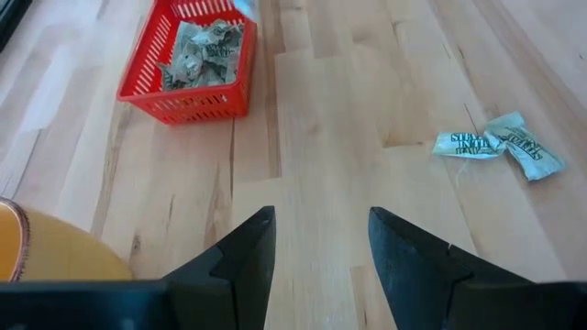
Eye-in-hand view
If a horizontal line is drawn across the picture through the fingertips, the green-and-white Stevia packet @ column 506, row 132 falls above it.
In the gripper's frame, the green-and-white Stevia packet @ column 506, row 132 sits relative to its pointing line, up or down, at 3 mm up.
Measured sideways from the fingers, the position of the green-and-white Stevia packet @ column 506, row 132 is 153 mm right.
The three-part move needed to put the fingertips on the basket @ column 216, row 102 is 80 mm left, 21 mm up and 168 mm forward.
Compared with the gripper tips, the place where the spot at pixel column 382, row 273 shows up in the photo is lower.
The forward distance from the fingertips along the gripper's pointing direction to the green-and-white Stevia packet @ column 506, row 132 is 128 mm.
